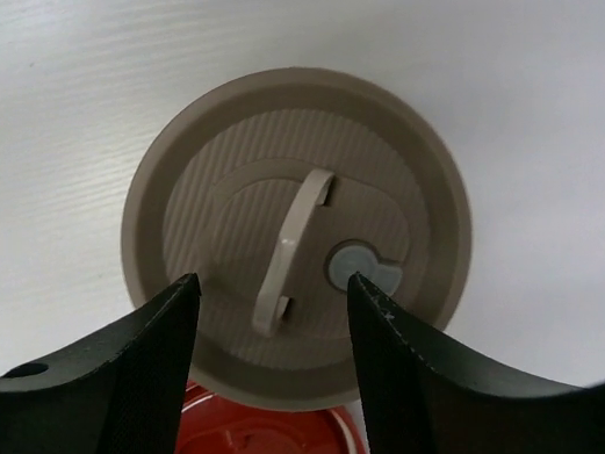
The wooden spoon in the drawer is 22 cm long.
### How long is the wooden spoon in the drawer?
22 cm

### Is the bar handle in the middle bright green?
No, it's a dull beige.

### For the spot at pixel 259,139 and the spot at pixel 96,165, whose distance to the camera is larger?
The spot at pixel 96,165 is the farther one.

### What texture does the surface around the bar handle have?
It has fine parallel ridges running across it.

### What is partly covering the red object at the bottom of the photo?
A round lid with a bar handle is partly covering the red object.

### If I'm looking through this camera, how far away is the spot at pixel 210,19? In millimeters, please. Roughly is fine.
It's about 195 mm away.

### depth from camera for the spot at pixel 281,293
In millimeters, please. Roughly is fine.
Estimated at 147 mm.

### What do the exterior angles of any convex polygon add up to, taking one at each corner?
They always add up to 360 degrees.

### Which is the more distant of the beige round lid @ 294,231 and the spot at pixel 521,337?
The farther one is the spot at pixel 521,337.

